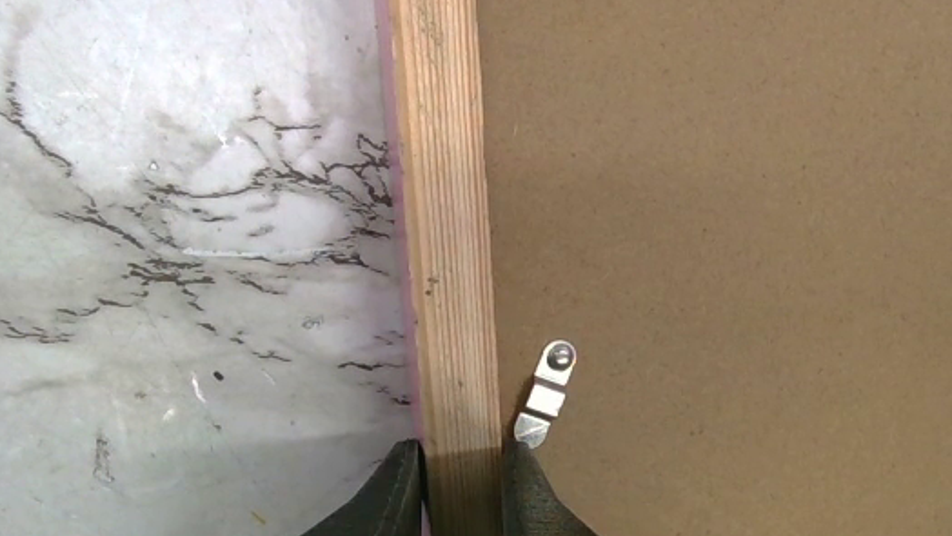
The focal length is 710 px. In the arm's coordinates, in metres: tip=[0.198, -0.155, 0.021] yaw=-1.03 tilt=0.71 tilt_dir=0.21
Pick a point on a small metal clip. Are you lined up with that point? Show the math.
Small metal clip: pixel (556, 360)
Spot straight below the gripper: (457, 449)
Offset right in the image: about 0.021 m
Offset up in the image: about 0.019 m
Image right, in the arm's axes = (cos(yaw), sin(yaw)) = (cos(-1.03), sin(-1.03)) = (0.515, -0.857)
Image up, in the arm's axes = (-sin(yaw), cos(yaw)) = (0.857, 0.515)
Move = offset right * image right + offset up * image up = 0.021 * (0.515, -0.857) + 0.019 * (0.857, 0.515) = (0.027, -0.008) m
New position = tip + move = (0.198, -0.155) + (0.027, -0.008) = (0.225, -0.163) m
Length of the move = sqrt(0.027^2 + (-0.008)^2) = 0.028 m
Lined up (within 0.02 m)? 0.028 >= 0.02, so no
